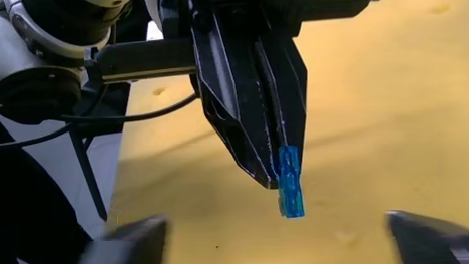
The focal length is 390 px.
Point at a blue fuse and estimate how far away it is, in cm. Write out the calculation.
Pixel: (288, 197)
Edges: (285, 145), (292, 217)
Apparent span = √((292 − 285)² + (217 − 145)²) = 72 px
True span ≈ 2.0 cm
Depth = focal length × true span ÷ apparent span = 390 × 2.0 ÷ 72 = 10.8 cm
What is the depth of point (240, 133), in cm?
12.0
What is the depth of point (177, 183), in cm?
34.0
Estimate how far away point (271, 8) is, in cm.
15.1
